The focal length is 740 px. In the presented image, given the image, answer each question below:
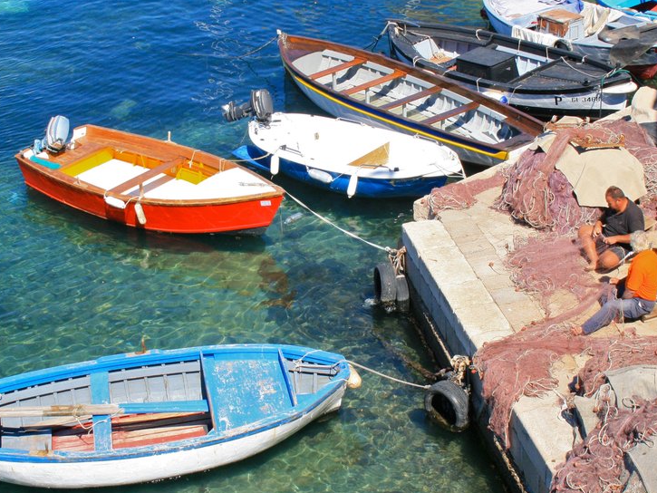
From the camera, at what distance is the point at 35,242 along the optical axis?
1610 cm

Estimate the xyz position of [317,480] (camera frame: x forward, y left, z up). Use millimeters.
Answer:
(10639, 159, -3364)

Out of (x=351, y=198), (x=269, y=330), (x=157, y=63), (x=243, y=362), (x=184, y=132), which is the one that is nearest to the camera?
(x=243, y=362)

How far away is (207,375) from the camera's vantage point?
1107cm

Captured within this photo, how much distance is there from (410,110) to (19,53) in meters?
14.8

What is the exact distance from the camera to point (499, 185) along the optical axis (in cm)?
1437

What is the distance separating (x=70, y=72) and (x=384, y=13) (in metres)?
12.0

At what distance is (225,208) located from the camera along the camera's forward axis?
1497cm

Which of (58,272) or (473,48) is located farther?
(473,48)

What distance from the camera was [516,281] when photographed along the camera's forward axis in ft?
38.6

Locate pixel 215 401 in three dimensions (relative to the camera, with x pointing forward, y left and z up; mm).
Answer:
(10678, 1646, -2257)

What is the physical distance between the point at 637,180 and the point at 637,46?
9.35 metres

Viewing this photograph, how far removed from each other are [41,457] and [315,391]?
398 centimetres

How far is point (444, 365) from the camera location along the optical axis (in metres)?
12.2

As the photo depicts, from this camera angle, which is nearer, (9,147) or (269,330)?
(269,330)

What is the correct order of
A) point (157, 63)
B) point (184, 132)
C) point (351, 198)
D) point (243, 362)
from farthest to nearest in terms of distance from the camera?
1. point (157, 63)
2. point (184, 132)
3. point (351, 198)
4. point (243, 362)

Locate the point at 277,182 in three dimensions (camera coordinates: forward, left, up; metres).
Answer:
(17.96, 1.24, 1.55)

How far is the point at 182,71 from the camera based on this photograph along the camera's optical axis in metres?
24.6

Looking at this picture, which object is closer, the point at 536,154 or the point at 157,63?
the point at 536,154

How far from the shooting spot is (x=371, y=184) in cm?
1624

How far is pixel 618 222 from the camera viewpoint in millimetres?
11856

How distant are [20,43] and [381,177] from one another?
1744 cm

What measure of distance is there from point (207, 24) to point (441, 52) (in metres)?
10.0
